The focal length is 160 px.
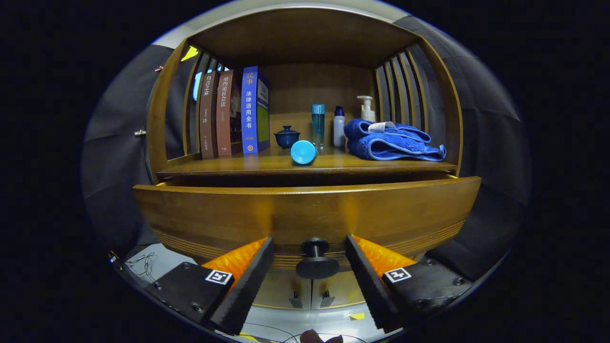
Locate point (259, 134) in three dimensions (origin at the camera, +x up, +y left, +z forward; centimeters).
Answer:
(12.4, 12.3, 36.4)

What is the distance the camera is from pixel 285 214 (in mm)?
135

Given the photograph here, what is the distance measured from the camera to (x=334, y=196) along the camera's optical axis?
0.131 m

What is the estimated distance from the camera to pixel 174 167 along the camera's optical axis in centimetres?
20.7

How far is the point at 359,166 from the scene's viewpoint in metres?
0.177

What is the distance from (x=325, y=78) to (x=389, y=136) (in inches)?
15.55

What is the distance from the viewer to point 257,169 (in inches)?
6.78

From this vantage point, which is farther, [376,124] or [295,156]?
[376,124]

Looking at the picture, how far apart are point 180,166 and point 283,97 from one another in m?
0.403

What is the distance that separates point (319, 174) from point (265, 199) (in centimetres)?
7.0

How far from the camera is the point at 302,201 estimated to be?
0.431 ft

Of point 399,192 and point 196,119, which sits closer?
point 399,192

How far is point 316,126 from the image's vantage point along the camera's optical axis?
40.5 cm

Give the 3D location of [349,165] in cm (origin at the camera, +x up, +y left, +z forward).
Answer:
(1.7, -5.0, 18.5)

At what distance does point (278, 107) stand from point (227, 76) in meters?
0.228

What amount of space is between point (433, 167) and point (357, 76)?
0.479 metres

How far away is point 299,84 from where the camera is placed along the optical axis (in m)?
0.443

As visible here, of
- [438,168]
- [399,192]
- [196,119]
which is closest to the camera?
[399,192]

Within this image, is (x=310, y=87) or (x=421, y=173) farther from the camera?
(x=310, y=87)

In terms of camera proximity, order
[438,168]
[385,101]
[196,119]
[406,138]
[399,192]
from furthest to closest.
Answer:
[385,101], [196,119], [406,138], [438,168], [399,192]

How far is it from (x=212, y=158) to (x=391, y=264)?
1.182ft

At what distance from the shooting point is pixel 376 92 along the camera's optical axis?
0.445 m

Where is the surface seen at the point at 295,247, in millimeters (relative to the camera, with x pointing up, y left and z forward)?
(-83, 14, 148)
